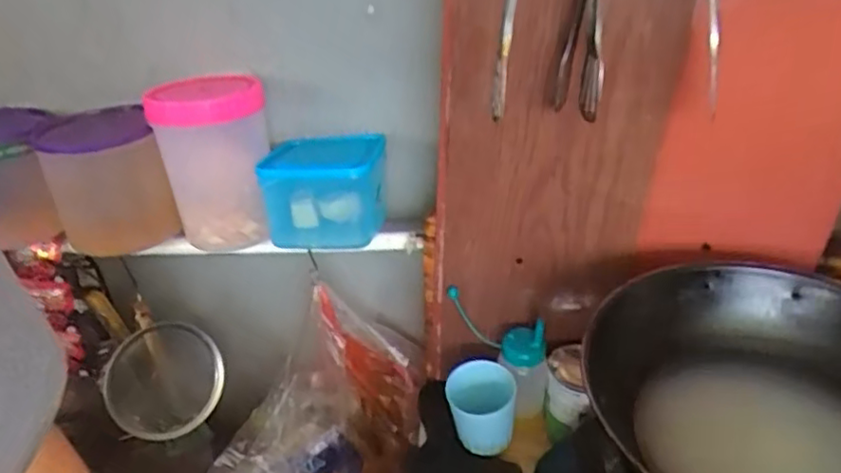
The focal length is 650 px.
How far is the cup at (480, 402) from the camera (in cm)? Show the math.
Endpoints: (481, 359), (481, 455)
Actual span ≈ 10.7 cm
Span in pixels = 455 − 359 = 96 px
Distance from the camera = focal length × actual span ÷ span in pixels = 650 × 10.7 ÷ 96 = 72.4 cm
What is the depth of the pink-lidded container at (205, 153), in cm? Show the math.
Endpoints: (205, 75), (205, 251)
Actual span ≈ 19.9 cm
Span in pixels = 251 − 75 = 176 px
Distance from the camera = focal length × actual span ÷ span in pixels = 650 × 19.9 ÷ 176 = 73.5 cm
